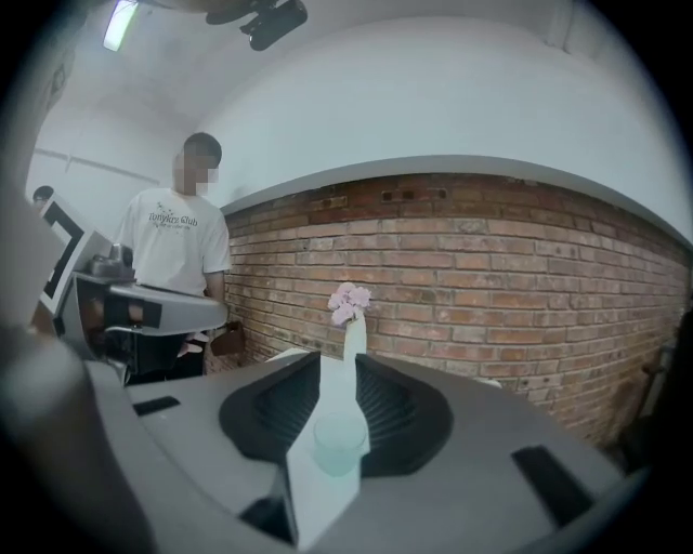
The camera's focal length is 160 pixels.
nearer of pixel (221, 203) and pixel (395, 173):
Pixel (395, 173)
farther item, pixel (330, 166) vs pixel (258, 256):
Pixel (258, 256)
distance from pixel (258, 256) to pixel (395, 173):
28 in
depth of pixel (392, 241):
21 in
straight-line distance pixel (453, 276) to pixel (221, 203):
44 in
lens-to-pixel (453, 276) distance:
18 in
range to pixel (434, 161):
15 in
